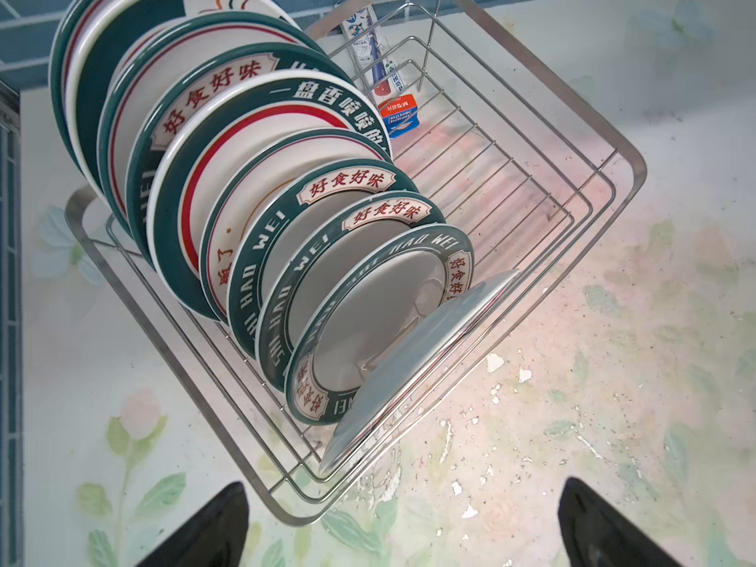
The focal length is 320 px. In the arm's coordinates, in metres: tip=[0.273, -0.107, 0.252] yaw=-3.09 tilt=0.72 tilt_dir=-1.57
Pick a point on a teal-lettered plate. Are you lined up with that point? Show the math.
Teal-lettered plate: pixel (415, 272)
Going straight down, the gripper lands at: (386, 426)
Offset right in the image ~ 0.019 m
Offset up in the image ~ 0.111 m
Image right, in the arm's axes = (cos(yaw), sin(yaw)) = (cos(-3.09), sin(-3.09)) = (-0.999, -0.052)
Image up, in the arm's axes = (-sin(yaw), cos(yaw)) = (0.052, -0.999)
Move = offset right * image right + offset up * image up = 0.019 * (-0.999, -0.052) + 0.111 * (0.052, -0.999) = (-0.013, -0.112) m
Target = tip + move = (0.273, -0.107) + (-0.013, -0.112) = (0.260, -0.219) m
Length of the move = sqrt((-0.013)**2 + (-0.112)**2) = 0.113 m
Lined up (within 0.02 m)? 0.113 >= 0.02, so no
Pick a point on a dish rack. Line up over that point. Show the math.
Dish rack: pixel (535, 190)
Going straight down, the gripper lands at: (386, 426)
Offset right in the image ~ 0.184 m
Offset up in the image ~ 0.262 m
Image right, in the arm's axes = (cos(yaw), sin(yaw)) = (cos(-3.09), sin(-3.09)) = (-0.999, -0.052)
Image up, in the arm's axes = (-sin(yaw), cos(yaw)) = (0.052, -0.999)
Move = offset right * image right + offset up * image up = 0.184 * (-0.999, -0.052) + 0.262 * (0.052, -0.999) = (-0.170, -0.271) m
Target = tip + move = (0.273, -0.107) + (-0.170, -0.271) = (0.103, -0.378) m
Length of the move = sqrt((-0.170)**2 + (-0.271)**2) = 0.320 m
Already lined up (within 0.02 m)? 0.320 >= 0.02, so no
